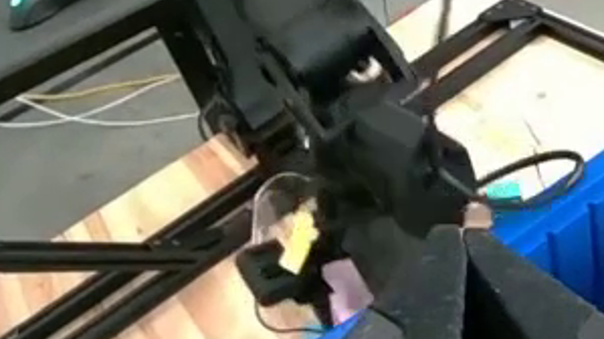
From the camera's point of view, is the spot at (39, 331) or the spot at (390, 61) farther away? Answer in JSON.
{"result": "spot at (39, 331)"}
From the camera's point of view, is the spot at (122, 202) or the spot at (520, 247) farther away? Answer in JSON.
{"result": "spot at (122, 202)"}
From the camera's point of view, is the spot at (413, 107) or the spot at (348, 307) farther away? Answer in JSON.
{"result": "spot at (348, 307)"}
